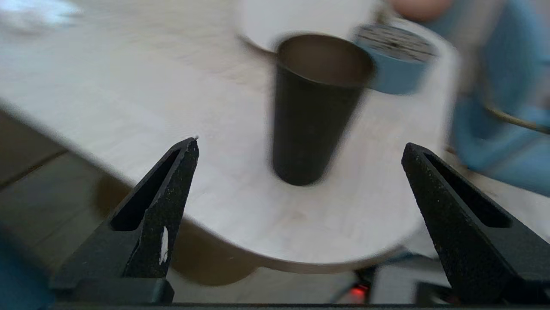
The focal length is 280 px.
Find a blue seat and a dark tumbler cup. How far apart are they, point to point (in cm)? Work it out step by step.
Blue seat: at (503, 150), depth ≈ 83.9 cm
Dark tumbler cup: at (325, 67), depth ≈ 24.0 cm
Gap in the image plane ≈ 65.3 cm
Depth gap = 83.9 − 24.0 = 59.9 cm
Distance = √(gap in the image plane² + depth gap²) = √(65.3² + 59.9²) = 88.6 cm
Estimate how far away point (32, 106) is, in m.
0.333
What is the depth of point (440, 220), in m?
0.096
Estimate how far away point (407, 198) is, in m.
0.284
